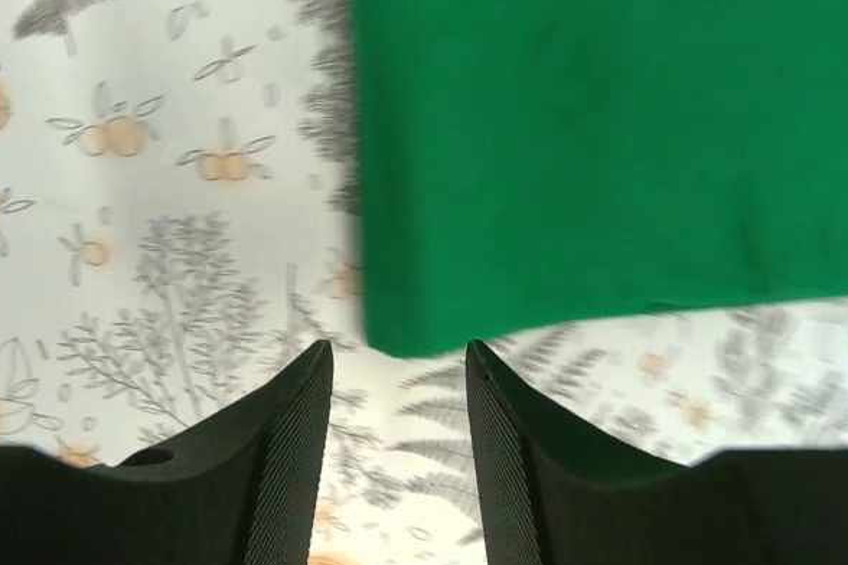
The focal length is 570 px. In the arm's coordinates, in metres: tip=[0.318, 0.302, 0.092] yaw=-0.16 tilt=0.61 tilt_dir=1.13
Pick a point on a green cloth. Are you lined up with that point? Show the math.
Green cloth: pixel (612, 116)
Where the gripper would land if lowered straight down: (363, 278)
Gap right in the picture ≈ 0.094 m
Gap up in the picture ≈ 0.061 m
Picture right, in the arm's axes = (cos(yaw), sin(yaw)) = (cos(-0.16), sin(-0.16)) = (0.987, -0.159)
Picture up, in the arm's axes = (-sin(yaw), cos(yaw)) = (0.159, 0.987)
Move = gap right * picture right + gap up * picture up = 0.094 * (0.987, -0.159) + 0.061 * (0.159, 0.987) = (0.102, 0.045) m
Goal = tip + move = (0.318, 0.302) + (0.102, 0.045) = (0.420, 0.347) m
Length of the move = sqrt(0.102^2 + 0.045^2) = 0.111 m
Lined up (within 0.02 m)? 0.111 >= 0.02, so no
